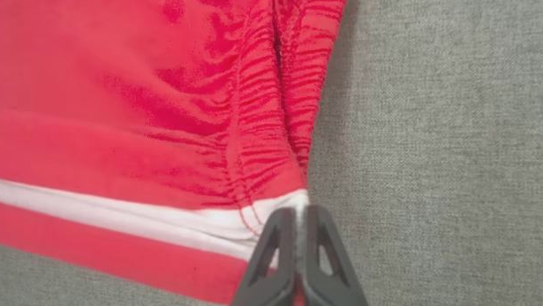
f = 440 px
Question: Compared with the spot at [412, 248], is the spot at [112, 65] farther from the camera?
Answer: yes

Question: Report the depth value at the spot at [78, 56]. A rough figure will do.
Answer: Around 20 centimetres.

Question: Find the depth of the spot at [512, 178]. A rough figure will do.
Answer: Roughly 13 centimetres.

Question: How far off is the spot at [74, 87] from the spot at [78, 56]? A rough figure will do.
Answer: That's roughly 2 centimetres.

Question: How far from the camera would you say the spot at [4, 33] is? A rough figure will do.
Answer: 23 centimetres, roughly.

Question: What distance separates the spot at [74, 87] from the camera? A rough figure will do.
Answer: Looks like 20 centimetres.

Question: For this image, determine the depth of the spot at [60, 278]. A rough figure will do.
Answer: Its depth is about 21 centimetres.

